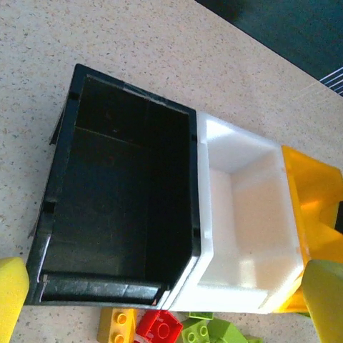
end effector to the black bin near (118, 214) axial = 6.5 in
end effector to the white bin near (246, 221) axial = 8.2 in
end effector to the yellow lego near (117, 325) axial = 3.3 in
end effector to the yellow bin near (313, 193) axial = 10.1 in
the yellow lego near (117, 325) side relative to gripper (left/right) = Left
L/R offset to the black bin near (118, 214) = 1.8 in left
